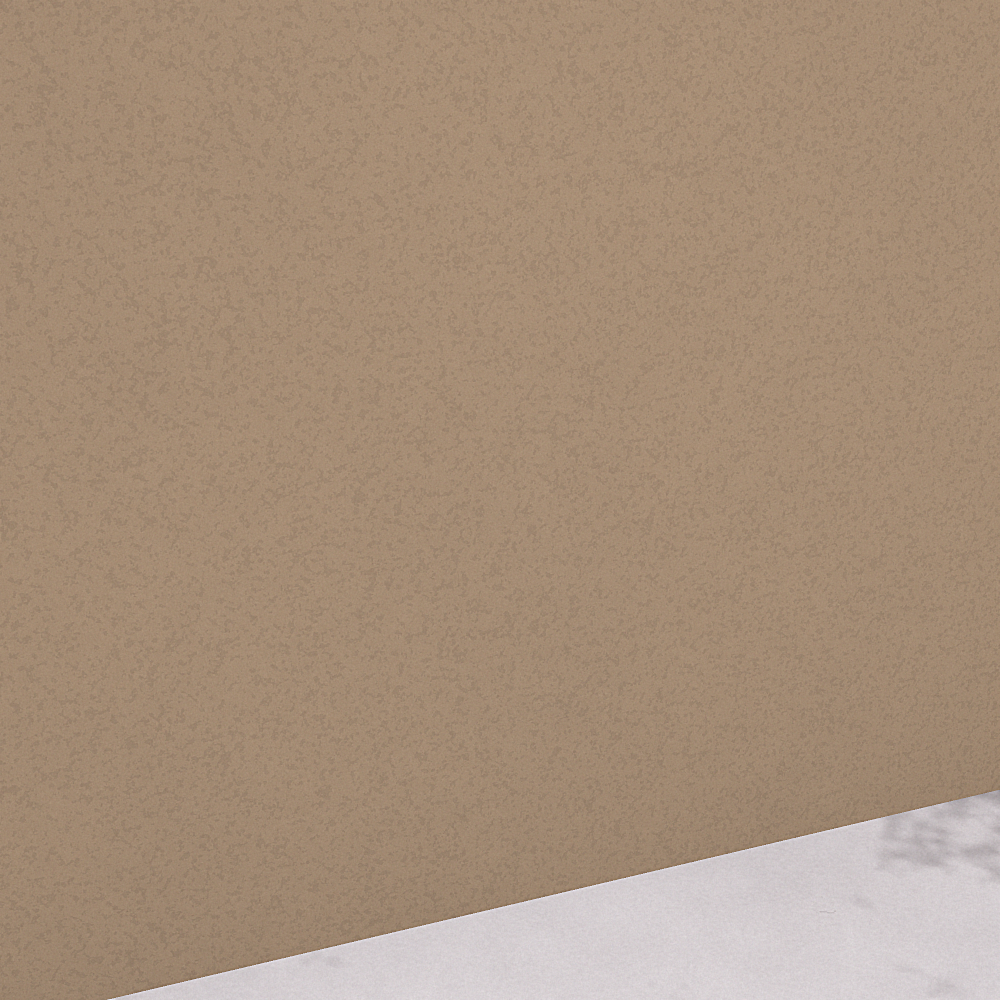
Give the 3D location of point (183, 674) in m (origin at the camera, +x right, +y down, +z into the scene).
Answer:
(-0.039, 0.021, 0.200)

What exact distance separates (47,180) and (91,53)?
14 millimetres

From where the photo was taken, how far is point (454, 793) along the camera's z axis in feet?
0.728

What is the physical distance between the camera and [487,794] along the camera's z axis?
0.224 m

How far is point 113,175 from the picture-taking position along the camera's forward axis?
0.576 feet

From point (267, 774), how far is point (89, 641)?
3.1 centimetres

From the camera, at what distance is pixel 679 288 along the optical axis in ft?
0.678

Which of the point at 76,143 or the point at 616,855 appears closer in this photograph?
the point at 76,143

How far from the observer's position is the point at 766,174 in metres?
0.205

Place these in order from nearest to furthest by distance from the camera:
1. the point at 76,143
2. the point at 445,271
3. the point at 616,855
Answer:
the point at 76,143 → the point at 445,271 → the point at 616,855

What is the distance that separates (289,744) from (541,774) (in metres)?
0.037

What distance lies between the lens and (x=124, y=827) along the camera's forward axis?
205 mm

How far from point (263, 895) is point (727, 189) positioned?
0.361 ft

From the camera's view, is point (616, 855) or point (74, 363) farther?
point (616, 855)

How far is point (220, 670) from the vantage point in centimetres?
20.2

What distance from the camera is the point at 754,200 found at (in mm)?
206

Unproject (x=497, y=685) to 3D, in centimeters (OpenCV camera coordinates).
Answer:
(0.0, 2.5, 21.8)

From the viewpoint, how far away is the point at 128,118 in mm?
174

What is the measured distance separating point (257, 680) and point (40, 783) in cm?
2.9

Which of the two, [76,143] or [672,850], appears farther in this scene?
[672,850]

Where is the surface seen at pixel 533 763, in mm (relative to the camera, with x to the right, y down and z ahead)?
(5, 36, 225)

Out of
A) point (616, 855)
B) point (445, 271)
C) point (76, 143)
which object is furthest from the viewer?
point (616, 855)
